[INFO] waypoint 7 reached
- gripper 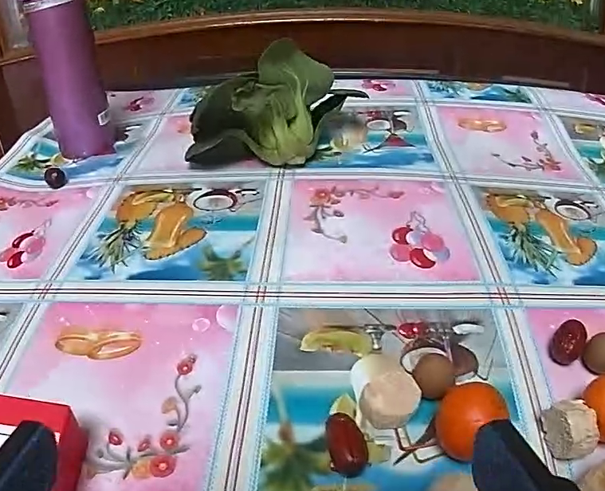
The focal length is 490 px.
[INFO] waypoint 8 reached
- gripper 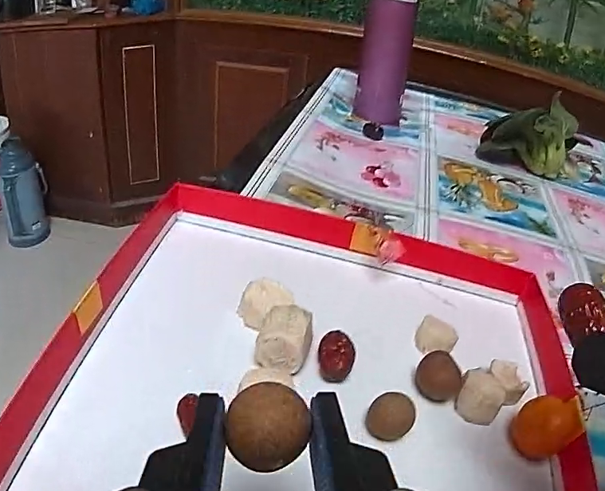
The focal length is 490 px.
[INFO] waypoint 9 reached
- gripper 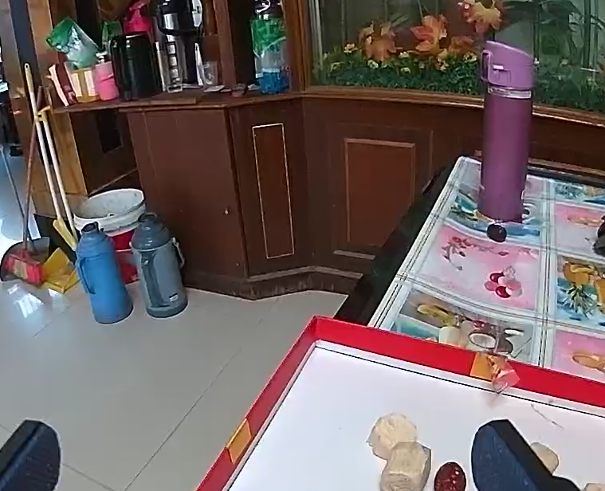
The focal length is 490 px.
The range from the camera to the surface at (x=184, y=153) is 62 inches.
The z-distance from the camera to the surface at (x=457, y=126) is 53 inches.
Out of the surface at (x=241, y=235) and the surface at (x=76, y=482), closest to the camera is the surface at (x=76, y=482).
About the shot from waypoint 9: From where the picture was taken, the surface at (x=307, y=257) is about 70 inches away.
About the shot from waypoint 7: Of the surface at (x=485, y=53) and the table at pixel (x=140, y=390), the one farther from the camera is the surface at (x=485, y=53).
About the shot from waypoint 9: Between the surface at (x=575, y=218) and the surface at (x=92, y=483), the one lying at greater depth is the surface at (x=92, y=483).
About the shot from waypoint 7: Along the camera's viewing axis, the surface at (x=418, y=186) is 15 inches out.
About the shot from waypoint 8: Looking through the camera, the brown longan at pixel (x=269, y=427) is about 4 inches away.
